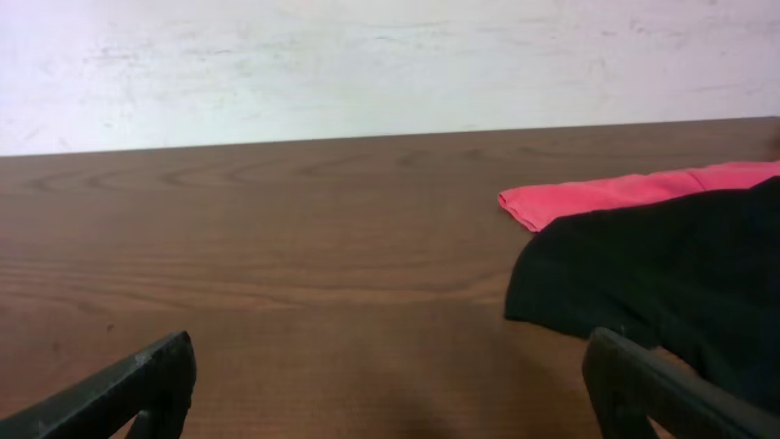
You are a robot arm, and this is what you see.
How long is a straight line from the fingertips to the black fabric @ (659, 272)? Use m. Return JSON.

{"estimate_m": 0.312}

